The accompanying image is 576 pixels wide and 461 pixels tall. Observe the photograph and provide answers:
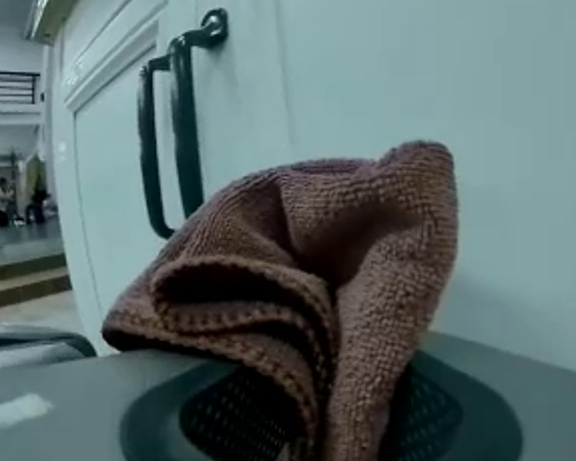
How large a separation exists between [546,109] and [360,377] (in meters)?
0.09

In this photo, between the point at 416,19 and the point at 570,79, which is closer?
the point at 570,79

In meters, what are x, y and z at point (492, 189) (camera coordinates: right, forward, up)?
(0.059, 0.075, 0.010)

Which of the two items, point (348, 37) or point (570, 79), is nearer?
point (570, 79)

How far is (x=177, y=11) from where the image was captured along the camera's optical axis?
145mm

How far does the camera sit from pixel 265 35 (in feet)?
0.36

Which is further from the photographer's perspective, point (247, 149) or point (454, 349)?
point (247, 149)

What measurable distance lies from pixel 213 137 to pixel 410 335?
117 mm

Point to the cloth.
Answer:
(310, 271)

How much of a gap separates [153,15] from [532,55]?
8.28 inches

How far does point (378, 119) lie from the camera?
0.09m

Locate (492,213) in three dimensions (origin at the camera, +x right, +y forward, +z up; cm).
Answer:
(5.9, 7.6, 0.3)

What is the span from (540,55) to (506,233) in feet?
0.17

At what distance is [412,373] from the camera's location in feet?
0.24

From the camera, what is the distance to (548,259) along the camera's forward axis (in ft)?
0.23

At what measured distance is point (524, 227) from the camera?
0.233ft

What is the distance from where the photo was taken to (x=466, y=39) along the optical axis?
0.221 feet

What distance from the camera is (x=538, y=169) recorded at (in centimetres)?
6.5
